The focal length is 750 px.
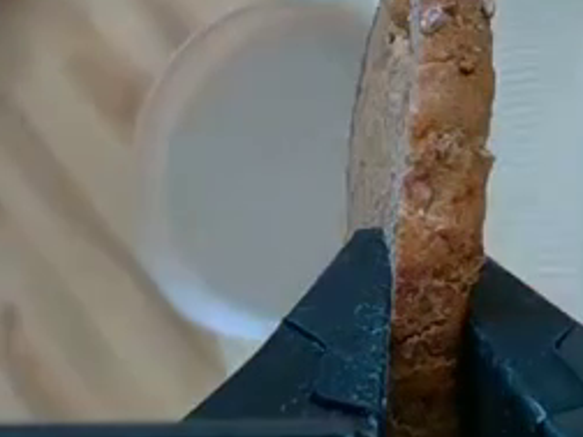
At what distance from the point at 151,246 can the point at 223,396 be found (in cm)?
40.6

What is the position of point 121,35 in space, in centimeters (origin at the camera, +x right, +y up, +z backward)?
(-11.1, 12.0, -49.6)

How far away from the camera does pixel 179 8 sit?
47.4 cm

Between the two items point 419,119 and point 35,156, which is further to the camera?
point 35,156

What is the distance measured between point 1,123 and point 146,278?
0.18m

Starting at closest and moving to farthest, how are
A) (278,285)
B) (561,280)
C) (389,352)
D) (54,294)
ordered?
(389,352), (561,280), (278,285), (54,294)

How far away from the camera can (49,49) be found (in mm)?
530

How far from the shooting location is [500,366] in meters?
0.07

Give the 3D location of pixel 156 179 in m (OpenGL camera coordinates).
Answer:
(-0.081, 0.024, -0.466)

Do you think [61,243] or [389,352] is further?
[61,243]

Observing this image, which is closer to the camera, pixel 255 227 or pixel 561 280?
pixel 561 280

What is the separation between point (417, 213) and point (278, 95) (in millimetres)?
345

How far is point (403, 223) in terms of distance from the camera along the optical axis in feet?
0.28

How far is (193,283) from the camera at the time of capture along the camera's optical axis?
0.44 m

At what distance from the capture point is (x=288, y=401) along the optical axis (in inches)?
2.50

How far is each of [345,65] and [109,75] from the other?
0.18m

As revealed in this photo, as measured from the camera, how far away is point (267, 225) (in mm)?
418

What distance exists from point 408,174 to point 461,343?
0.02m

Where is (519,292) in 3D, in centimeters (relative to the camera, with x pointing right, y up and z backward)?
(2.5, -0.8, -8.3)

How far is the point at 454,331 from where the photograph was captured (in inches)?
3.18

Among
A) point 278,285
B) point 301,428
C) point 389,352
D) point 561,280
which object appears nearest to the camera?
point 301,428

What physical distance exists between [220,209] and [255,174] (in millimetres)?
29

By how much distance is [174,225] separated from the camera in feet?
1.49
